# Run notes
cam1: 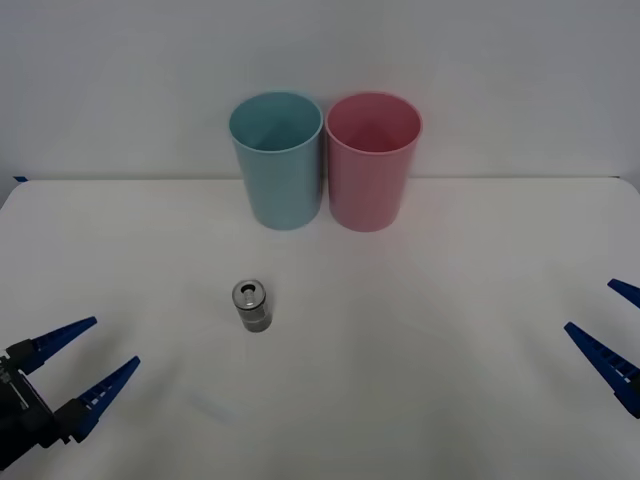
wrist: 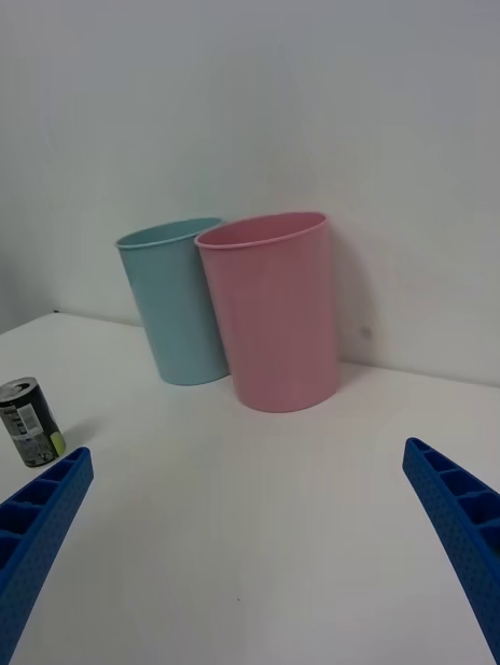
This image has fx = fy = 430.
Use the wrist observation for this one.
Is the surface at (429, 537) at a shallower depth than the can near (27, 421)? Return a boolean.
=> True
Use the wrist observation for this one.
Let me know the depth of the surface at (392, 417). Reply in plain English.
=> That's 49.0 centimeters.
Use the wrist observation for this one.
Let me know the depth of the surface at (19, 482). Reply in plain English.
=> I'd say 49.1 centimeters.
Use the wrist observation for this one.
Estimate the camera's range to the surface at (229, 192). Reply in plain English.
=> Somewhere near 62.6 centimeters.
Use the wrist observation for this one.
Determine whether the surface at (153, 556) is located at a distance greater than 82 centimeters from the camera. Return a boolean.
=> False
